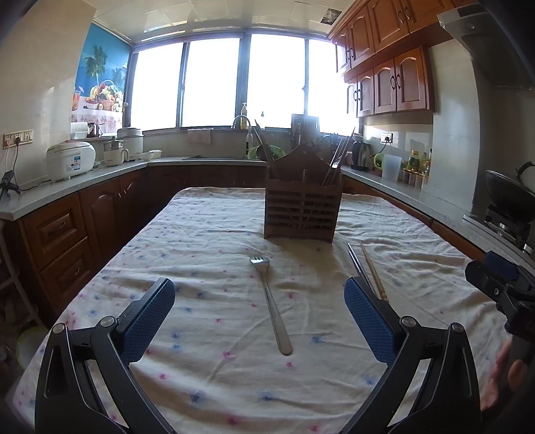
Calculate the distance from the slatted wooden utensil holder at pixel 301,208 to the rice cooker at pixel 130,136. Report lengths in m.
About 1.712 meters, straight-line.
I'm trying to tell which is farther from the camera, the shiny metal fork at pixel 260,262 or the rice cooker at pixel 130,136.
I think the rice cooker.
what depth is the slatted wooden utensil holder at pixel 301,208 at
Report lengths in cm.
That's 37.6 centimeters.
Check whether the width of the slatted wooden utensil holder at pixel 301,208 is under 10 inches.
Yes
